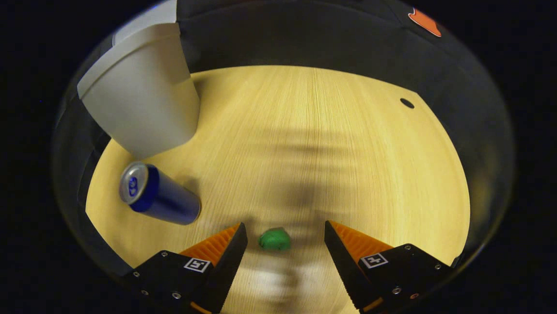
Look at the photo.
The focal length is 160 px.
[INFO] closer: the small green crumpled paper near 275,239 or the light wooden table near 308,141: The small green crumpled paper
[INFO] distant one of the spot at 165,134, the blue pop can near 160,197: The spot at 165,134
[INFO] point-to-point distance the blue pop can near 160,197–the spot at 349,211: 22cm
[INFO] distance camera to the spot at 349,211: 18cm
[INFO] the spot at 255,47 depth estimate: 38cm
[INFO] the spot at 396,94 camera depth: 35cm
